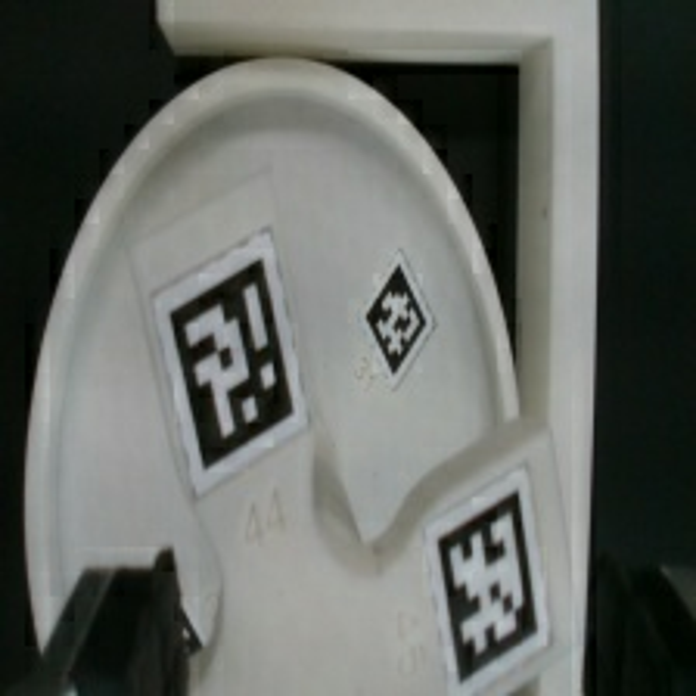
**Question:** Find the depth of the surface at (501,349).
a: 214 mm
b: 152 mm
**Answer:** a

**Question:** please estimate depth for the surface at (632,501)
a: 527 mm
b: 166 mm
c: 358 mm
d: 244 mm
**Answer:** d

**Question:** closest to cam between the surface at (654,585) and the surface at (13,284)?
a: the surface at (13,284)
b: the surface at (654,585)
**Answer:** b

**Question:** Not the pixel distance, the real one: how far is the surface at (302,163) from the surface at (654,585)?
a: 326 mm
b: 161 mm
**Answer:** b

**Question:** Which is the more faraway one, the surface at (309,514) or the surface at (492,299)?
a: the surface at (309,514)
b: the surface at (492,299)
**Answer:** b

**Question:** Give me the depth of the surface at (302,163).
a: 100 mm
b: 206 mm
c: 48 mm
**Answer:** b

